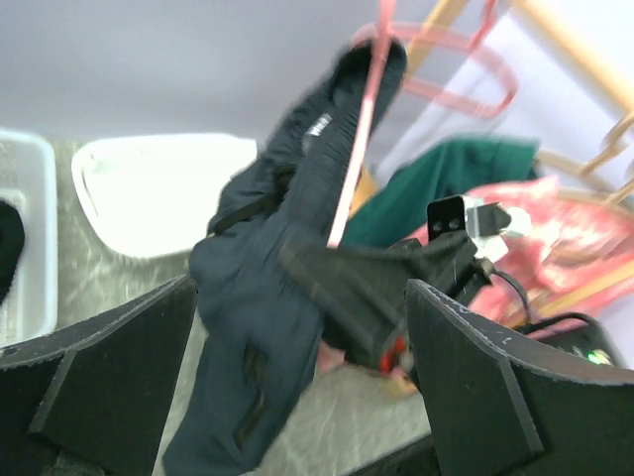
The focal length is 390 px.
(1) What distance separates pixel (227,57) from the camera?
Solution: 72.0 cm
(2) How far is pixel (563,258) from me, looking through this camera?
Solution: 54.9 cm
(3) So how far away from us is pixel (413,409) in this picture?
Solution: 75.6 cm
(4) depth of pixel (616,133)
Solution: 48.7 cm
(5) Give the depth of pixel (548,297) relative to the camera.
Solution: 58.5 cm
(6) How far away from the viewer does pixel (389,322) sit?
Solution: 21.5 cm
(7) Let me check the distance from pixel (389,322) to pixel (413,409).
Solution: 62.9 cm
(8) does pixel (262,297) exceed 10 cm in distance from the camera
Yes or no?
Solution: Yes
